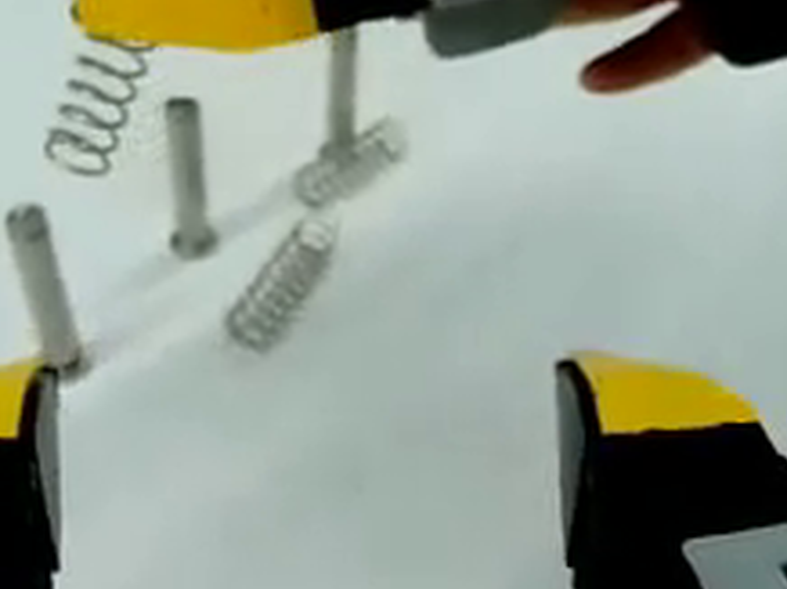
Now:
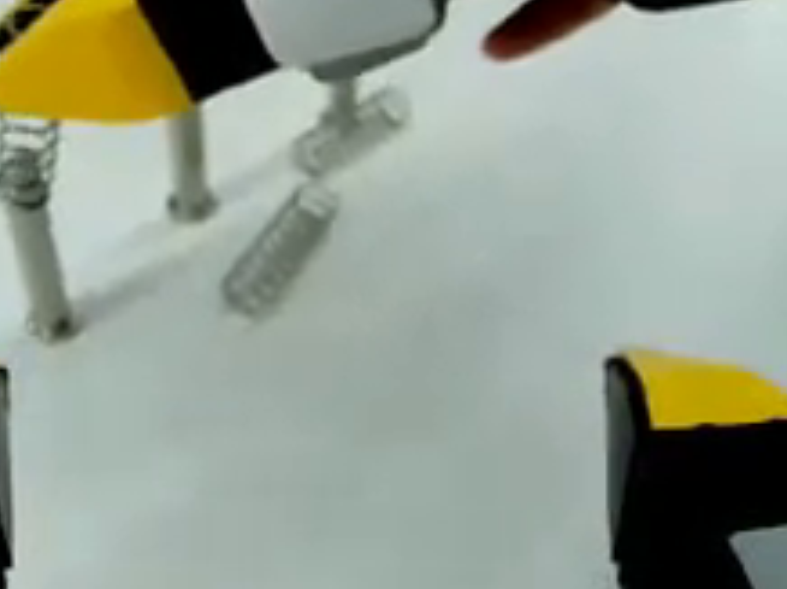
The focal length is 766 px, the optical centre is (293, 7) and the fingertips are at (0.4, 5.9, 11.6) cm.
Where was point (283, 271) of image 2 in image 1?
[285, 304]
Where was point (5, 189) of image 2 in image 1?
[12, 227]
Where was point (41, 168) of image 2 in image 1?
[45, 209]
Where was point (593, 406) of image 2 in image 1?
[549, 410]
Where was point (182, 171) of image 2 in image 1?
[185, 207]
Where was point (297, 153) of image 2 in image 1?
[298, 187]
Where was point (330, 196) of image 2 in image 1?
[328, 229]
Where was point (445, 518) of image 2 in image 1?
[443, 535]
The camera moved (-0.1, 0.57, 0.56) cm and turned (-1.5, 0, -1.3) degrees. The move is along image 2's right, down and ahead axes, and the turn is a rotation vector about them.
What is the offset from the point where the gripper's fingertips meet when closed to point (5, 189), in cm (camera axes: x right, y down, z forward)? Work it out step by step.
Same point in image 1: (12, 227)
Lens distortion: too large to triangulate
Depth ≈ 17.6 cm
Right of the camera ≈ -7.1 cm
Down from the camera ≈ 4.5 cm
Offset = (right, down, depth) − fingertips = (-7.1, 4.5, 17.6) − (0.4, 5.9, 11.6) = (-7.5, -1.4, 6.0) cm
Between the fingers? no
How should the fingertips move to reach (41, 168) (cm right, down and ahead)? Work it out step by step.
Same point in image 1: (45, 209)
Lens distortion: too large to triangulate
Depth ≈ 18.4 cm
Right of the camera ≈ -6.4 cm
Down from the camera ≈ 4.1 cm
Offset = (right, down, depth) − fingertips = (-6.4, 4.1, 18.4) − (0.4, 5.9, 11.6) = (-6.8, -1.8, 6.8) cm
Between the fingers? no
